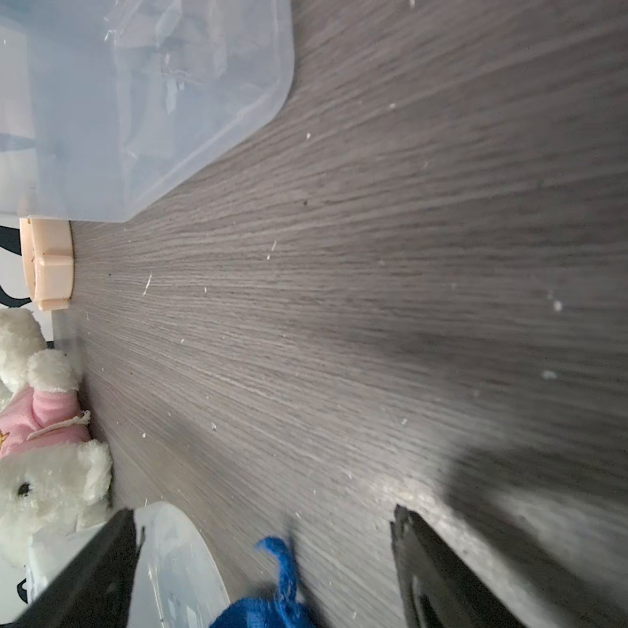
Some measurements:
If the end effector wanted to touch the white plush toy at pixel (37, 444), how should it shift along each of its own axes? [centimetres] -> left by 26, down by 20, forward by 23
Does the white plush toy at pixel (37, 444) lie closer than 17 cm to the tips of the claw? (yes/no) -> no
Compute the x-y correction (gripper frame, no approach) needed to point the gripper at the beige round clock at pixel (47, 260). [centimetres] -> left by 27, down by 4
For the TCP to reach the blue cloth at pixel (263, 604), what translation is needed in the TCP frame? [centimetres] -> left by 1, down by 10, forward by 3
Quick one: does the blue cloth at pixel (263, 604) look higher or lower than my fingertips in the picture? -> lower
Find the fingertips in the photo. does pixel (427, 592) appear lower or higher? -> lower
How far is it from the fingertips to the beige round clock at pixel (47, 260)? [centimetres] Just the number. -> 43
